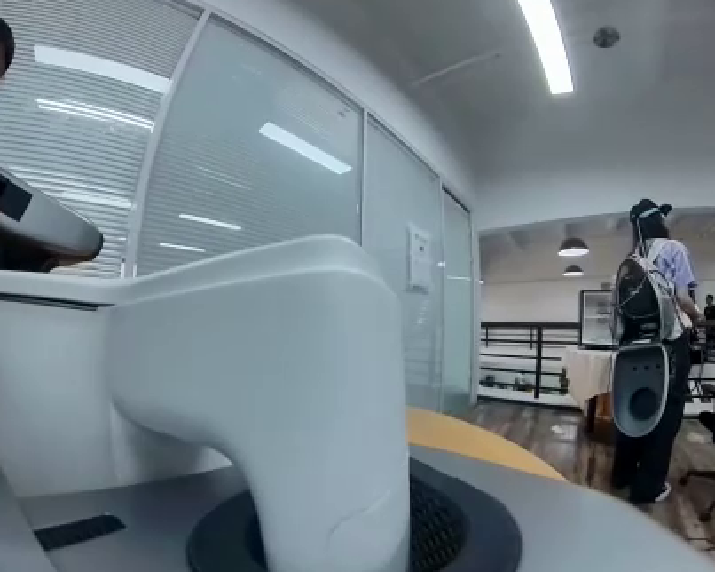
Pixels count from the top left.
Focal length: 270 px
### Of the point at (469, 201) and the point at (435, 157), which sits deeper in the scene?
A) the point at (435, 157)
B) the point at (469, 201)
B)

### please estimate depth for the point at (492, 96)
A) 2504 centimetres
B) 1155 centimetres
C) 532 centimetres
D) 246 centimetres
D)

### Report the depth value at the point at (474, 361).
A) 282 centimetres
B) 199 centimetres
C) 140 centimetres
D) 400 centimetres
A)

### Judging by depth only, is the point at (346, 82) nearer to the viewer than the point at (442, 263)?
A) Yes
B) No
A)

